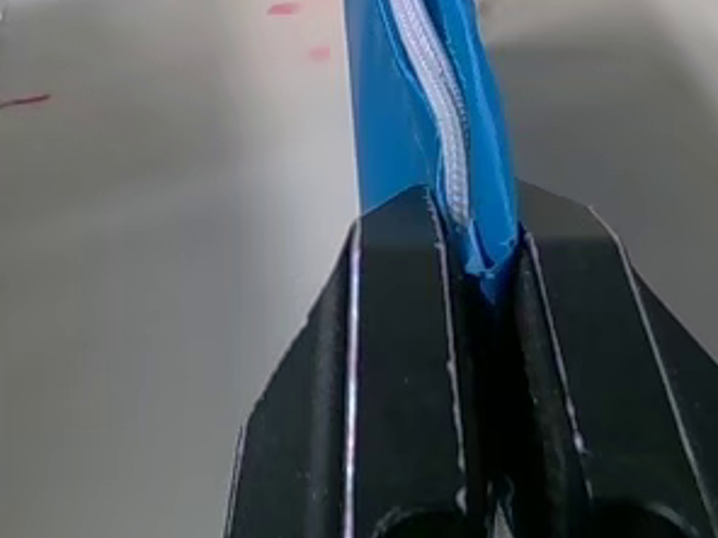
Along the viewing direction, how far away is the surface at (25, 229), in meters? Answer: 0.236
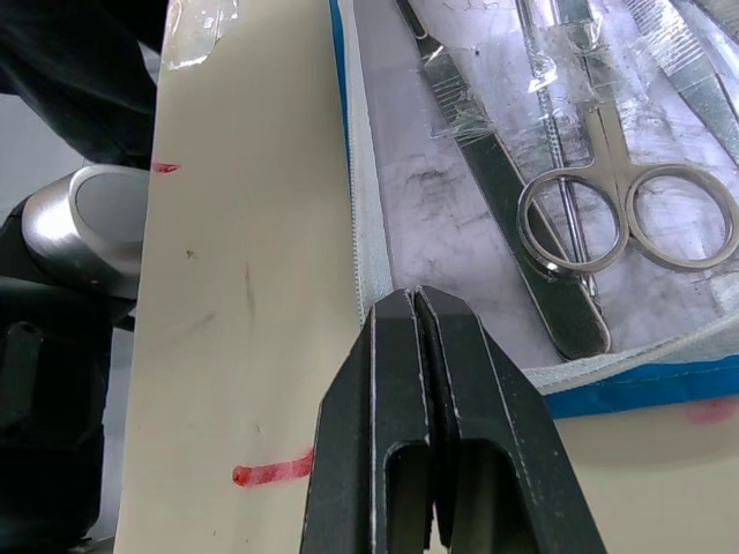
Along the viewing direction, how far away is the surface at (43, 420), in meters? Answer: 0.210
